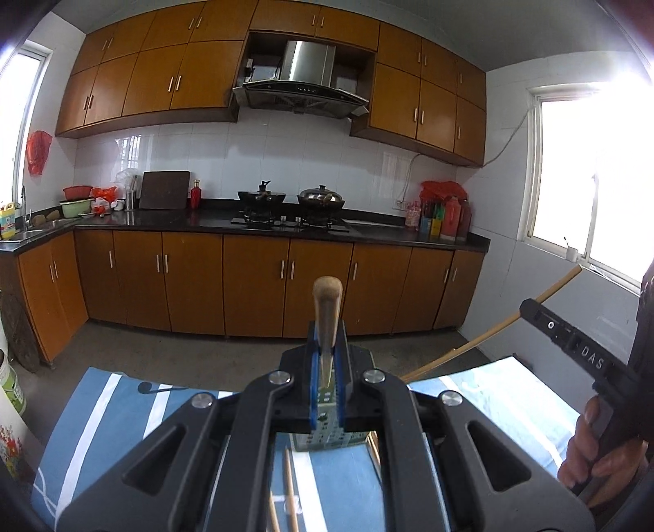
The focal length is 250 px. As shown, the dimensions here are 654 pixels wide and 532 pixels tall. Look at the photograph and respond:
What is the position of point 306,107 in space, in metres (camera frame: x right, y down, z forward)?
(-0.136, -1.121, 1.504)

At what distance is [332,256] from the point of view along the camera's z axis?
148.1cm

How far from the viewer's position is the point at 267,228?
1365 mm

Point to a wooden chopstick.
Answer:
[328,310]

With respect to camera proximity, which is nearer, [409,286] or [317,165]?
[409,286]

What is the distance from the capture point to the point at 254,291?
1.443 meters

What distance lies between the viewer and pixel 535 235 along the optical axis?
139.6 centimetres

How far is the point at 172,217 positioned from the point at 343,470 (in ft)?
5.230

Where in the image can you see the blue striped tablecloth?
(123,408)

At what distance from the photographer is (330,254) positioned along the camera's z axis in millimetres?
1474

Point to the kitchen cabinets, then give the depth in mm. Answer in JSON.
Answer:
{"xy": [252, 282], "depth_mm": 1422}

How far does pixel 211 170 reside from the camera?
1.657 m

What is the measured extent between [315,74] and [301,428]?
1823 millimetres

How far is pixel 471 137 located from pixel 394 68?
0.856 meters

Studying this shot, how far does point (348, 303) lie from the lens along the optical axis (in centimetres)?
161.5

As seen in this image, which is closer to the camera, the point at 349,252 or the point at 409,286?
the point at 349,252

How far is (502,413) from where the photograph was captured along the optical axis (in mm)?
417

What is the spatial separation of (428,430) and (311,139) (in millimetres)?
1983

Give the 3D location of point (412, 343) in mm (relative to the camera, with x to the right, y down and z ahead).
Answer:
(667, 586, 1799)

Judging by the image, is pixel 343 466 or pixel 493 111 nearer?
pixel 343 466
